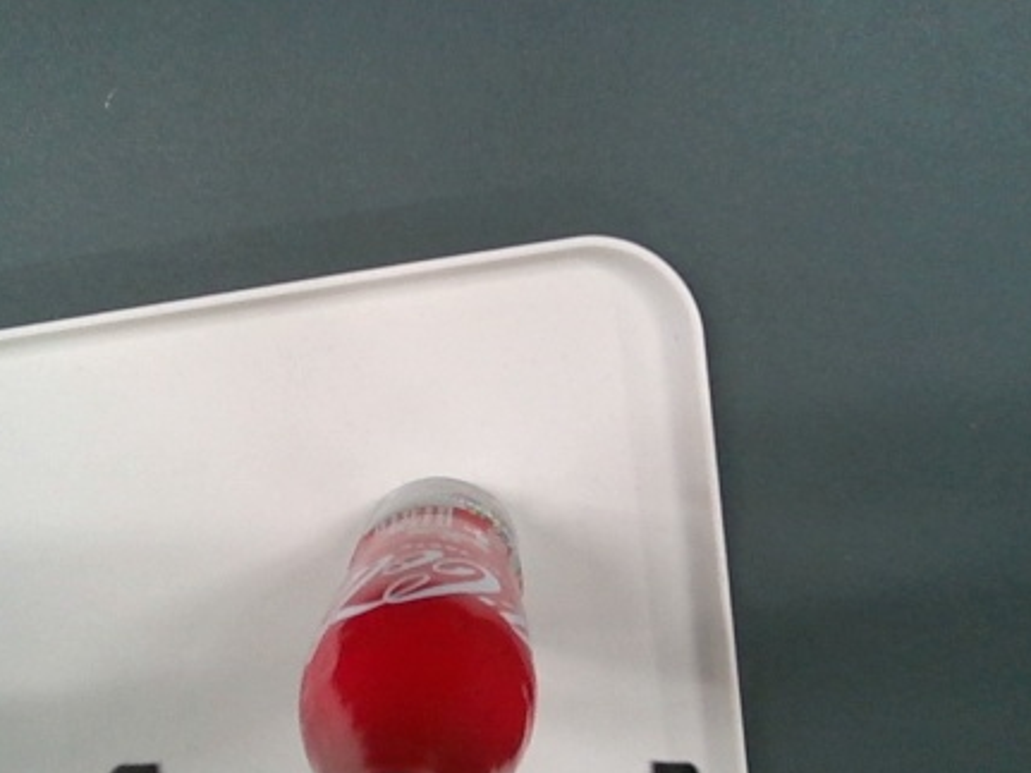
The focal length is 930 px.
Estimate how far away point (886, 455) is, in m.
0.303
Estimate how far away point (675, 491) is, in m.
0.303
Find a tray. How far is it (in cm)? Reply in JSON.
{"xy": [37, 592], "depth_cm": 31.3}
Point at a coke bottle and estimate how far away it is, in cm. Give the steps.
Pixel: (415, 711)
Endpoints: (306, 751), (519, 762)
Span in the image = sqrt((519 - 306)^2 + (762 - 751)^2) = 213 px
Real span: about 4.0 cm
Depth = focal length * real span / span in the image = 930 * 4.0 / 213 = 17.5 cm
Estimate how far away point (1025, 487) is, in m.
0.305
